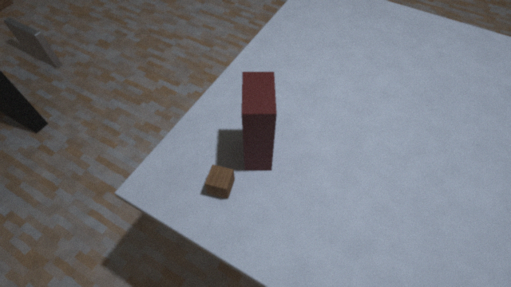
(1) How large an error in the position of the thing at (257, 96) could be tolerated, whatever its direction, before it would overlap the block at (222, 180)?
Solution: ~0.034 meters
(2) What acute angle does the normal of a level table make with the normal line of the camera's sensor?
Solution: ~34°
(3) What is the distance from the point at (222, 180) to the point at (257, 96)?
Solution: ~0.211 meters
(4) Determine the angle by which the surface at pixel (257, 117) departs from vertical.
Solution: ~2°
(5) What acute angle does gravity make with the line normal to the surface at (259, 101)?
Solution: ~0°
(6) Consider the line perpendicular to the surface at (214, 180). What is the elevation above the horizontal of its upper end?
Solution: ~90°
